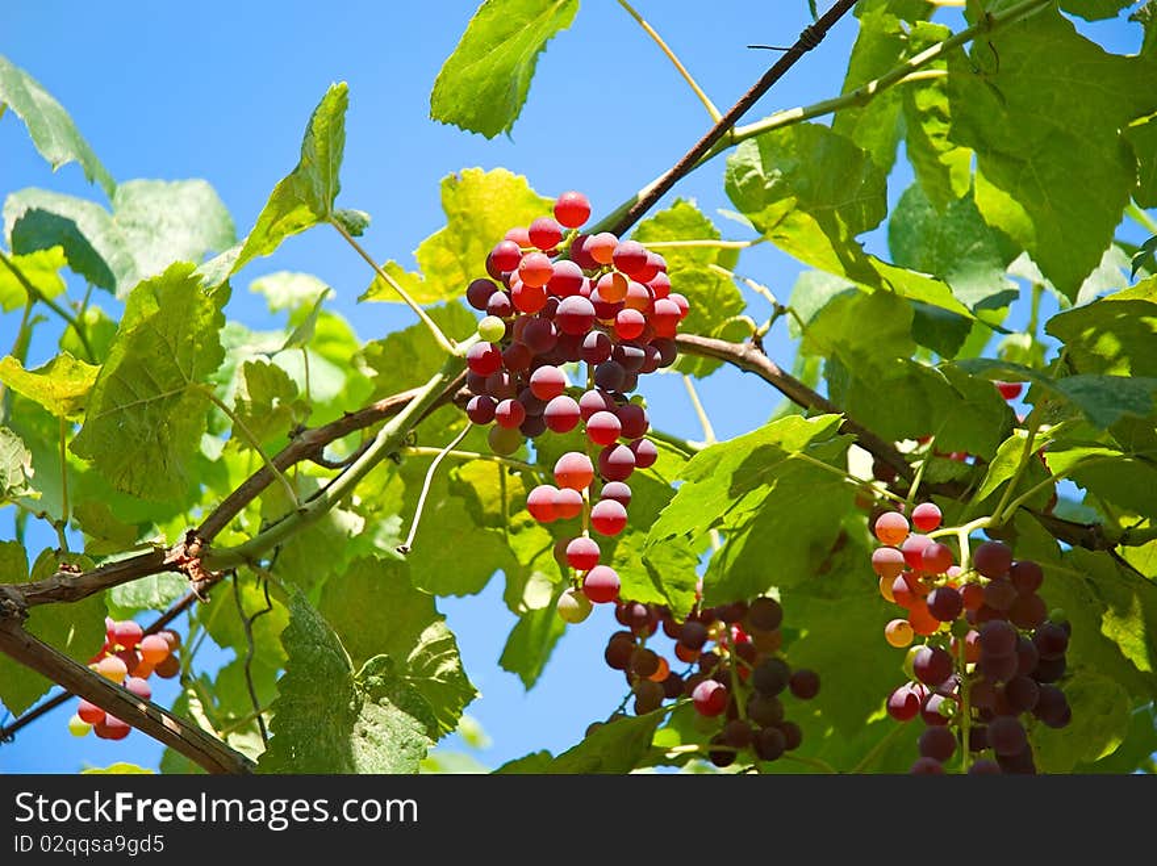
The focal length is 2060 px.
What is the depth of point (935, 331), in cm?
94.5
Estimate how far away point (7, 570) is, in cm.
84.0
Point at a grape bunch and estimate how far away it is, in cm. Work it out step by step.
Location: (564, 330)
Opposite edges: (564, 196), (584, 618)
Apparent size = √((584 − 564)² + (618 − 196)²) = 422 px
Actual size ≈ 16.4 cm
Depth = focal length × actual size / apparent size = 2060 × 16.4 / 422 = 80.1 cm
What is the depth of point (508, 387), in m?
0.80
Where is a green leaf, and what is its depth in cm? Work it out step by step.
Location: (823, 205)
Opposite edges: (744, 142), (970, 316)
Apparent size = √((970 − 744)² + (316 − 142)²) = 285 px
Actual size ≈ 12.5 cm
Depth = focal length × actual size / apparent size = 2060 × 12.5 / 285 = 90.4 cm
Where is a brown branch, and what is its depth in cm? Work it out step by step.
Location: (868, 436)
Opposite edges: (683, 334), (1112, 547)
Apparent size = √((1112 − 683)² + (547 − 334)²) = 479 px
Actual size ≈ 20.7 cm
Depth = focal length × actual size / apparent size = 2060 × 20.7 / 479 = 89.0 cm
